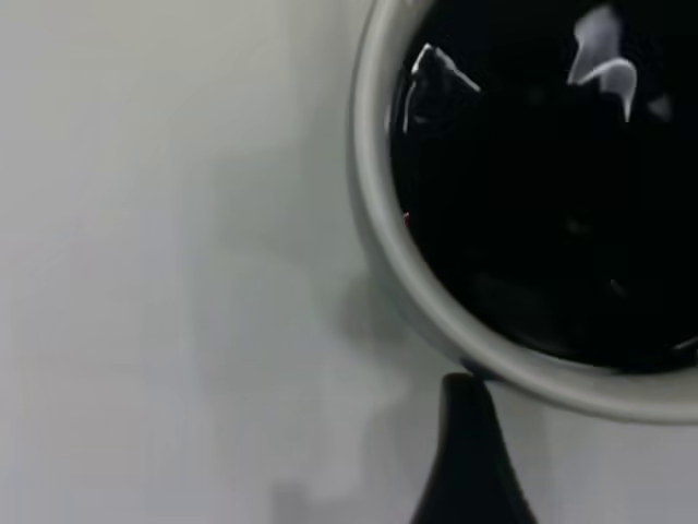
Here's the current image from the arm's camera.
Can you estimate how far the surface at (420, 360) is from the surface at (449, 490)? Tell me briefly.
About 10.2 centimeters apart.
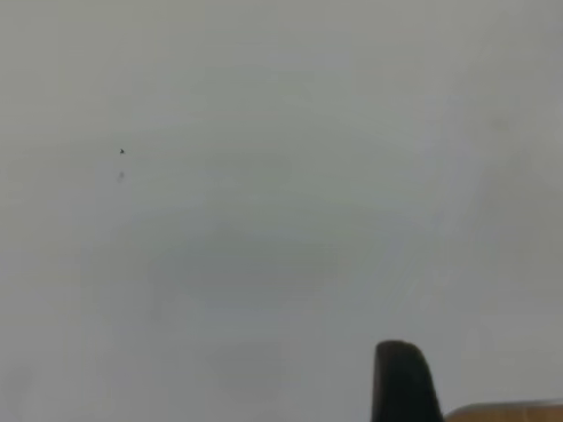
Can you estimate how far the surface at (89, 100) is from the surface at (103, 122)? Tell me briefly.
About 2.5 centimeters apart.
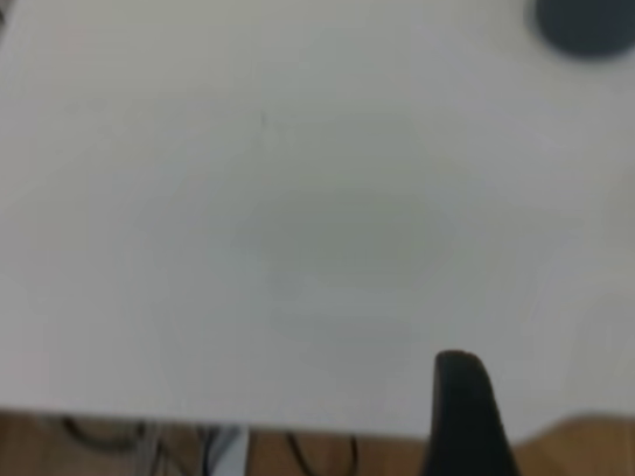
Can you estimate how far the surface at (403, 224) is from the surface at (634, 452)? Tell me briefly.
About 115.6 centimeters apart.
